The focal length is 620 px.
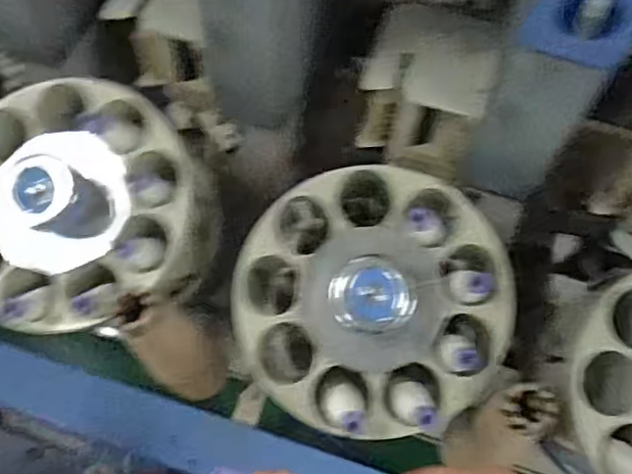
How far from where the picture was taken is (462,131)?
76.2 cm

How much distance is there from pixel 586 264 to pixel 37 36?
783 mm

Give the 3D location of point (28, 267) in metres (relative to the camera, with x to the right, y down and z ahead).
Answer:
(-0.299, 0.031, 0.645)

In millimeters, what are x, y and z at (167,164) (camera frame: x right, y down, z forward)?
(-146, -71, 613)

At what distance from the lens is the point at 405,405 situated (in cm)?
57.5

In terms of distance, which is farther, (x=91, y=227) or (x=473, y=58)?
(x=473, y=58)

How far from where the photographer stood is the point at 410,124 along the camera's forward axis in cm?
77.0

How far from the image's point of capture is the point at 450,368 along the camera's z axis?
570 mm

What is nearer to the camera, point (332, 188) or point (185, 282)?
point (332, 188)

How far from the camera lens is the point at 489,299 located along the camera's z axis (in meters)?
0.573

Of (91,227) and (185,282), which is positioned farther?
(185,282)

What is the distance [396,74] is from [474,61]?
0.297 ft

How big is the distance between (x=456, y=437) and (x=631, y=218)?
393mm

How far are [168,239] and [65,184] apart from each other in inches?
4.22

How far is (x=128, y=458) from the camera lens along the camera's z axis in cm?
110.3

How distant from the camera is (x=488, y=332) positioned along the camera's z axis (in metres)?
0.567

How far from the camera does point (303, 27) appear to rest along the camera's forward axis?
2.450 ft

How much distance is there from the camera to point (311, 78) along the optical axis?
0.831 metres

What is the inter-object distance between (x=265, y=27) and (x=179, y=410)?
690 millimetres

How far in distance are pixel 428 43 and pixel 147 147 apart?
0.333m

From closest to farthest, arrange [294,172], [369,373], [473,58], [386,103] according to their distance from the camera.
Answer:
[369,373] < [473,58] < [386,103] < [294,172]

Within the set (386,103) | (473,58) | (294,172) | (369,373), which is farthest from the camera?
(294,172)

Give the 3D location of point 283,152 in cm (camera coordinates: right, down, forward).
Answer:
(-4.4, -11.3, 83.3)
